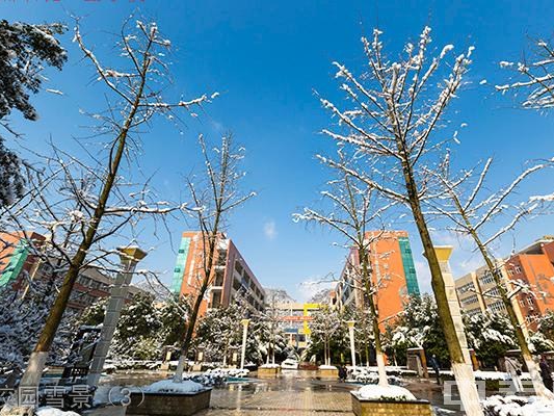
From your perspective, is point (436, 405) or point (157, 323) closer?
point (436, 405)

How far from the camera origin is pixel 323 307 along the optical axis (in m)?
43.6

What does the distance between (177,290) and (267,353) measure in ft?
64.7

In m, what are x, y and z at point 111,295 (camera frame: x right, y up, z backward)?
(-6.54, -3.49, -11.64)

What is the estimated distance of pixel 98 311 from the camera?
35248 millimetres

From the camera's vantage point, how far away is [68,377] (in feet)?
34.4

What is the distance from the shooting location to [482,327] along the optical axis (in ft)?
78.7

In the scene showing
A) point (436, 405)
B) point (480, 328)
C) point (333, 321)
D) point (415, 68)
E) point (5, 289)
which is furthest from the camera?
point (333, 321)

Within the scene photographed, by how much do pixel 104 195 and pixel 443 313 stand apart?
294 inches

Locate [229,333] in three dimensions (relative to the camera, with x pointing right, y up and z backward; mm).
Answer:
(-5260, -13987, -32004)

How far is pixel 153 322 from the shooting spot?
3462 cm

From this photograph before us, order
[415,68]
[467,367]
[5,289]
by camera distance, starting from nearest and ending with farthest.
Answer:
[467,367]
[415,68]
[5,289]

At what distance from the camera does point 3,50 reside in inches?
222

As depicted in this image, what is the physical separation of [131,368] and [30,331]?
1071 inches

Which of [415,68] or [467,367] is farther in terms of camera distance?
[415,68]

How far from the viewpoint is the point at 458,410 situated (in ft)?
32.0

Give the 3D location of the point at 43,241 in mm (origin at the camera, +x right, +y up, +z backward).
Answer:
(-5128, -743, -6520)

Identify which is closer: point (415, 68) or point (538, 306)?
point (415, 68)

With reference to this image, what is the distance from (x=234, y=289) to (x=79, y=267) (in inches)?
1791

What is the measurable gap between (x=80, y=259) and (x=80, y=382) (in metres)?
7.30

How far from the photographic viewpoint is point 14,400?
485 centimetres

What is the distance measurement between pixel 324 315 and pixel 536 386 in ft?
97.4

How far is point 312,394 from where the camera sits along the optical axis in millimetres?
14037
